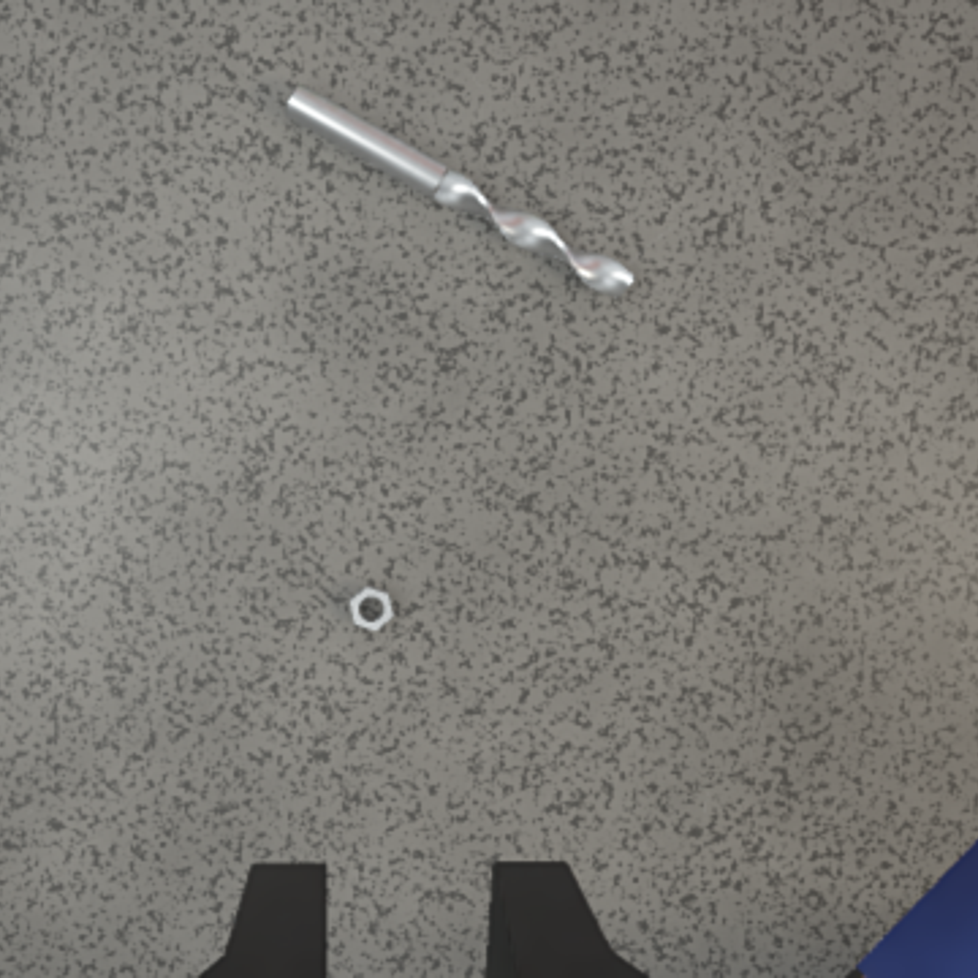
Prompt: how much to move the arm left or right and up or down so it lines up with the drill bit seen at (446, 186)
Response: right 2.7 centimeters, up 8.0 centimeters

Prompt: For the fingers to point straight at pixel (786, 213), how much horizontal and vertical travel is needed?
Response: right 13.8 centimeters, up 7.1 centimeters

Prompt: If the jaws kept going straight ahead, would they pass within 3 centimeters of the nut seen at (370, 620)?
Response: no

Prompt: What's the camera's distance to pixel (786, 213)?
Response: 33.4 centimeters

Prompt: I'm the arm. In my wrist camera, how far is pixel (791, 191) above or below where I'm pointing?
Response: up 7.8 centimeters

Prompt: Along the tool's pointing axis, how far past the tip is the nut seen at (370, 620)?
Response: 20.0 centimeters

